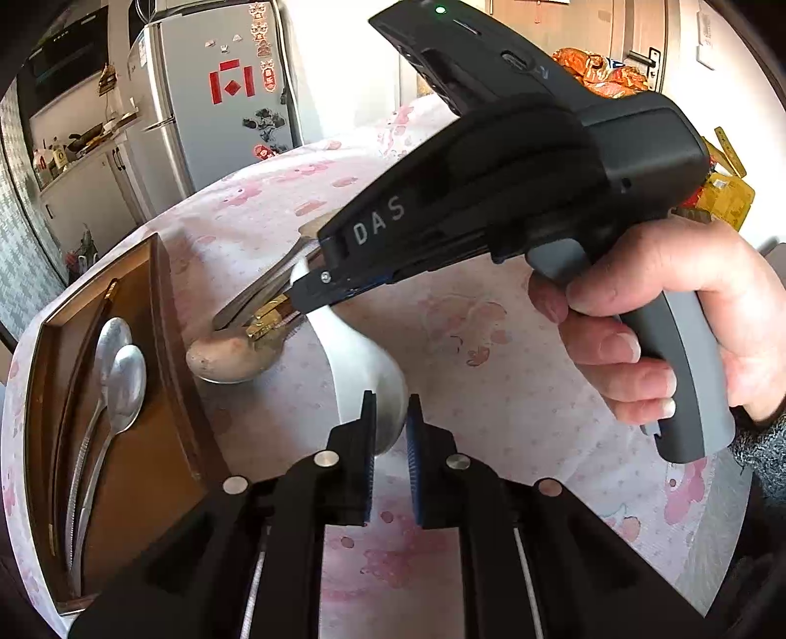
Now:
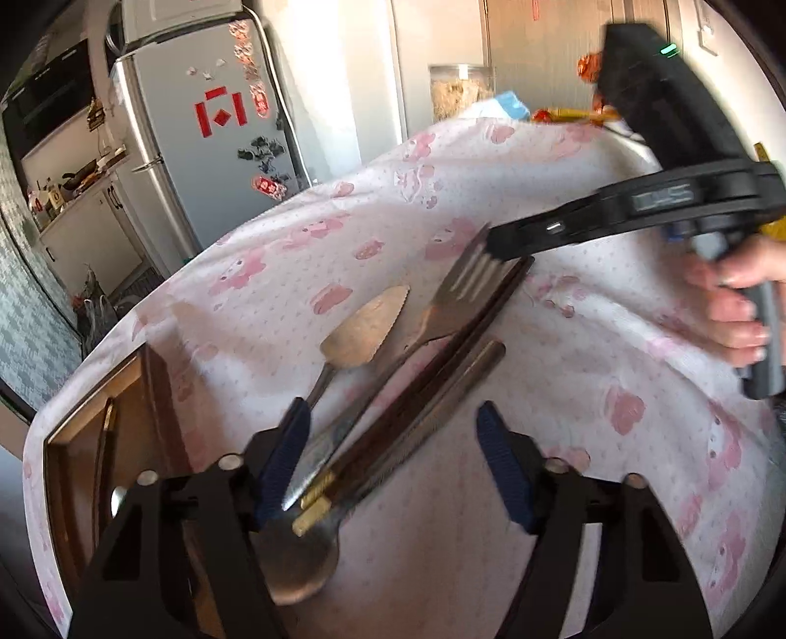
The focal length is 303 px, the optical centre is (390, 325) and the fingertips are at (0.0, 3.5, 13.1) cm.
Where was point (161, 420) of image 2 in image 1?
[161, 283]
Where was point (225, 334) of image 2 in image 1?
[223, 230]
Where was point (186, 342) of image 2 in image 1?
[189, 237]
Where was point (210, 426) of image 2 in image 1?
[199, 285]
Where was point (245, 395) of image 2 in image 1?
[233, 263]
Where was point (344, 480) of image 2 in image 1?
[297, 305]
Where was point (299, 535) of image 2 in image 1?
[250, 335]
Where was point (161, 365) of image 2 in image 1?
[165, 253]
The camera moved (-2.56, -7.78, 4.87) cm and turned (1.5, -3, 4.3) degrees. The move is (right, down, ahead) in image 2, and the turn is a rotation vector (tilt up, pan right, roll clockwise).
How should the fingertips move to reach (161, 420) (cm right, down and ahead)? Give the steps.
Same point in image 1: (161, 283)
Lens distortion: too large to triangulate
Estimated depth ≈ 13.9 cm
Right of the camera ≈ -14.0 cm
Down from the camera ≈ 5.8 cm
Offset = (right, down, depth) − fingertips = (-14.0, 5.8, 13.9) − (0.0, 3.5, 13.1) = (-14.0, 2.3, 0.8) cm
Between the fingers? no
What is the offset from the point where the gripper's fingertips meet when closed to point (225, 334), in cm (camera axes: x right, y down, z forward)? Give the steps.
Same point in image 1: (223, 230)
Lens distortion: too large to triangulate
Estimated depth ≈ 20.7 cm
Right of the camera ≈ -12.6 cm
Down from the camera ≈ 0.6 cm
Offset = (right, down, depth) − fingertips = (-12.6, 0.6, 20.7) − (0.0, 3.5, 13.1) = (-12.6, -2.9, 7.6) cm
Between the fingers? no
